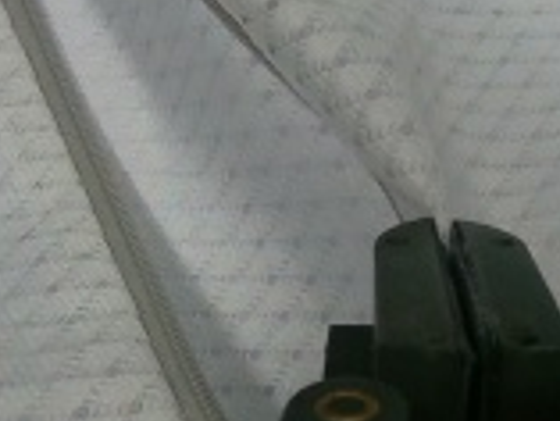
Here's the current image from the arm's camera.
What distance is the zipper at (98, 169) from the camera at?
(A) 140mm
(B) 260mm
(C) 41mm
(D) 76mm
A
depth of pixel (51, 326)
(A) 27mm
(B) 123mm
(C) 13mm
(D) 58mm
B
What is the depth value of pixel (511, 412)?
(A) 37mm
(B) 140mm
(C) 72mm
C
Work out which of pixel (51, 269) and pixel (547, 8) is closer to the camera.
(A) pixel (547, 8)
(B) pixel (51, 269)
B
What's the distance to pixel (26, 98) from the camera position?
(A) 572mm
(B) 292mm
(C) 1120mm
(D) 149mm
D
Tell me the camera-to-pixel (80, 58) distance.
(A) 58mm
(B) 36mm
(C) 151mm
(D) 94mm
C
